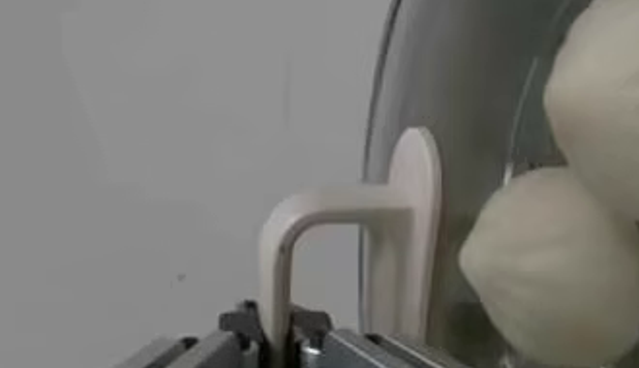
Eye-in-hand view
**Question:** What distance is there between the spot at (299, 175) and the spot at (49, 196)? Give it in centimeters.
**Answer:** 20.1 cm

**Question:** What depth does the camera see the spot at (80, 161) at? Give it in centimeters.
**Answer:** 48.6 cm

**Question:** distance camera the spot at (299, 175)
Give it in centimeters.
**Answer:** 51.0 cm

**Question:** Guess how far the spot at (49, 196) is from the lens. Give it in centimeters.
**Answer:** 48.7 cm

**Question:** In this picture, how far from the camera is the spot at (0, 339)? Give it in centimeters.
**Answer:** 50.0 cm

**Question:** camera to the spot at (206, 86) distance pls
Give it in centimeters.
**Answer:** 48.9 cm

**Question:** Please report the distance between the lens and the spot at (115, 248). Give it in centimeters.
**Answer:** 50.1 cm

